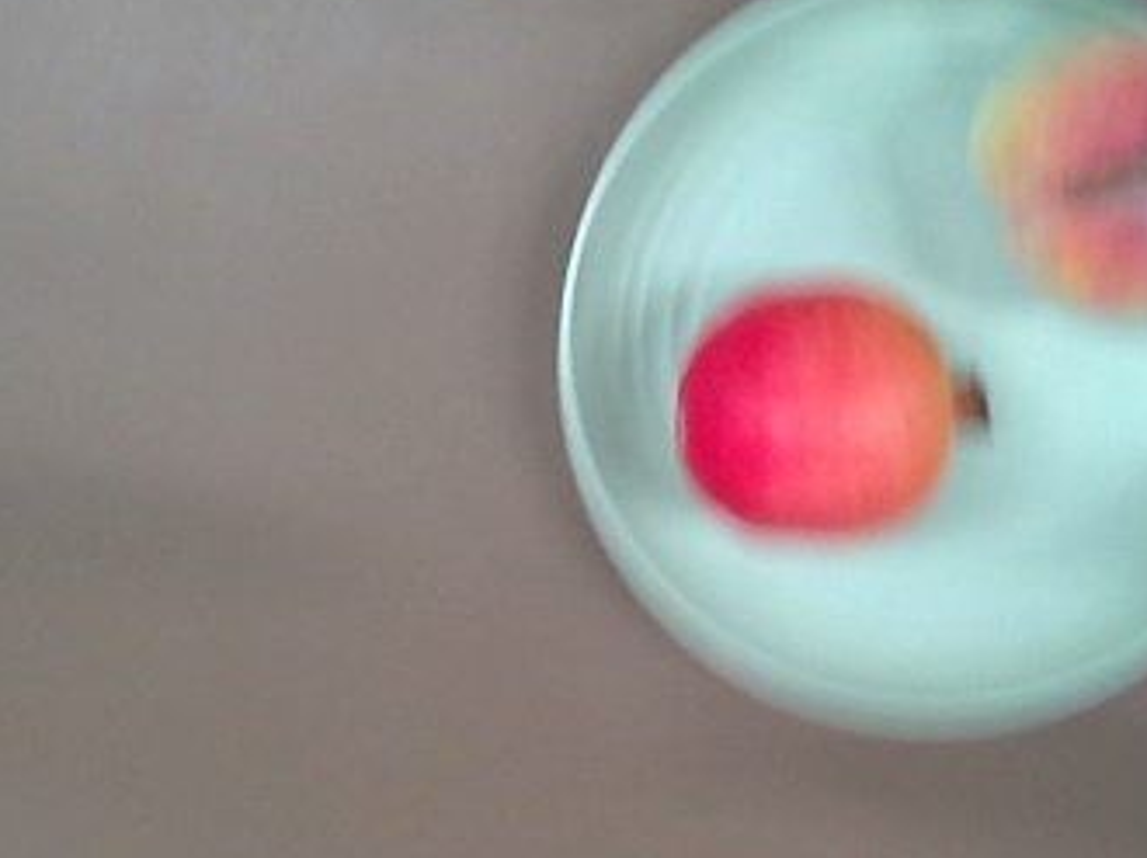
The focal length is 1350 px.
* **more distant: the plain brown table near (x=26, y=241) or the round red fruit:** The plain brown table
* **the round red fruit grasp width:** 3.1 inches
* **the round pale green plastic plate near (x=752, y=606) ↔ the round red fruit near (x=811, y=408) distance:** 3.5 inches
